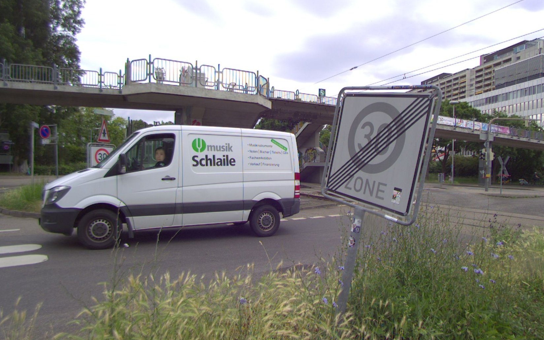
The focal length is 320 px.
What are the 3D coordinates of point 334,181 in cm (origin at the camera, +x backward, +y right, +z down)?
(-271, 53, 9)

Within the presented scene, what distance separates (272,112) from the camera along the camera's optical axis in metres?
24.7

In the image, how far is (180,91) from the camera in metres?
12.4

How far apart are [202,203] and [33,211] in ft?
21.9

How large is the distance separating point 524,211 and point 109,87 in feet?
70.0

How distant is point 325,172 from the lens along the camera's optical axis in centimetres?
280

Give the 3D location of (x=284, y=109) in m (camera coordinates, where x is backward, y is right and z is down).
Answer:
(-24.89, 0.95, -4.42)

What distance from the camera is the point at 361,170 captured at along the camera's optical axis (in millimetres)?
2467

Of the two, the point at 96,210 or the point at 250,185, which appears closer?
the point at 96,210

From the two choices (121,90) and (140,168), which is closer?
(140,168)

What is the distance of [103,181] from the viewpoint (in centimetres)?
599

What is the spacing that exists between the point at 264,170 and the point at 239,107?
8303mm

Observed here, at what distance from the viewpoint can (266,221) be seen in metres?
7.39

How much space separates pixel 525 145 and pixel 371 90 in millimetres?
51069

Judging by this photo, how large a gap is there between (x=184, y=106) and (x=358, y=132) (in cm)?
1521

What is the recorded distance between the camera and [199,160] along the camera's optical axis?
21.6ft

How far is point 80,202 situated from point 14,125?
1767 inches

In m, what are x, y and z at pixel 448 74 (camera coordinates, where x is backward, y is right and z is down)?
(-2.07, 1.15, -0.60)

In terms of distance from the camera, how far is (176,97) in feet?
43.7

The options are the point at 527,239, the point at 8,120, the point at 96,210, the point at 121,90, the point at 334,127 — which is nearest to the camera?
the point at 334,127

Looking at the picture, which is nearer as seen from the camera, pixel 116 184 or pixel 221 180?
pixel 116 184

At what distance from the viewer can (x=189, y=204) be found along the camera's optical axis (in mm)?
6532

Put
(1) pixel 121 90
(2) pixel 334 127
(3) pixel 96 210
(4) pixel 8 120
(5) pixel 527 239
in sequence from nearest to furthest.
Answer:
(2) pixel 334 127, (5) pixel 527 239, (3) pixel 96 210, (1) pixel 121 90, (4) pixel 8 120
